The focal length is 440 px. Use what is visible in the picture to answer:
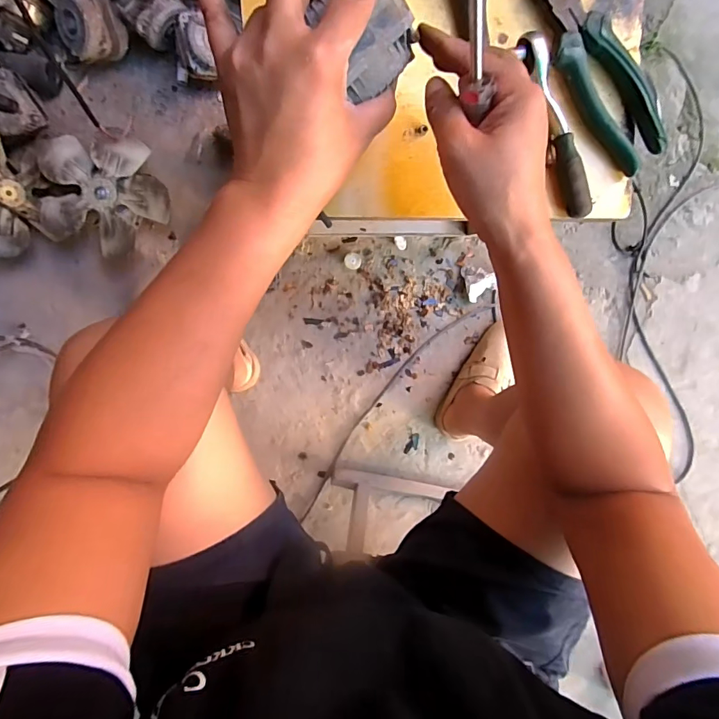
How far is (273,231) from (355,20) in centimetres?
12.1

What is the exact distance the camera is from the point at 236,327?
0.275m

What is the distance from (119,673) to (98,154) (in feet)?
2.243

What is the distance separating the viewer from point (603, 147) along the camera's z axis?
353mm

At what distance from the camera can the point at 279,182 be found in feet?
0.799

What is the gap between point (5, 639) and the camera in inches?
7.03

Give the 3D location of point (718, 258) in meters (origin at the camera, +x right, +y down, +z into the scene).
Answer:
(0.730, -0.205, 0.819)

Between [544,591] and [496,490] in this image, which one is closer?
[544,591]

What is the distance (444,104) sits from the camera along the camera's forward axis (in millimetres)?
252

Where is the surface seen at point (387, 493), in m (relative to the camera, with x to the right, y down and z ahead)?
(0.056, 0.251, 0.848)

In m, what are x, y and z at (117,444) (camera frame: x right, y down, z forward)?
(-0.134, 0.046, 0.259)

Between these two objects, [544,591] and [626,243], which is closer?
[544,591]

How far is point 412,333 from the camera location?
80.9cm

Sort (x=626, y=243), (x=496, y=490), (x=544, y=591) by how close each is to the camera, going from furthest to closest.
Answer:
(x=626, y=243)
(x=496, y=490)
(x=544, y=591)

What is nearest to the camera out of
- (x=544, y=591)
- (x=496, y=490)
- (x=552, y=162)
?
(x=552, y=162)

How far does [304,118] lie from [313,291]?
0.554 meters

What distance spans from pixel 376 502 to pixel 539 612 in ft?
1.549

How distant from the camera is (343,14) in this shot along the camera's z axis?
0.218 metres

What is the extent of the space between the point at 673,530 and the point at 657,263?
2.525 ft

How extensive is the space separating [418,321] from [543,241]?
0.554m

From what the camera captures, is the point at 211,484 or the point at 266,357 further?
the point at 266,357

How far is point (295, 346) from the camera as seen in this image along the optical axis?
0.795 m

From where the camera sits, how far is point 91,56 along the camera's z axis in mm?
645
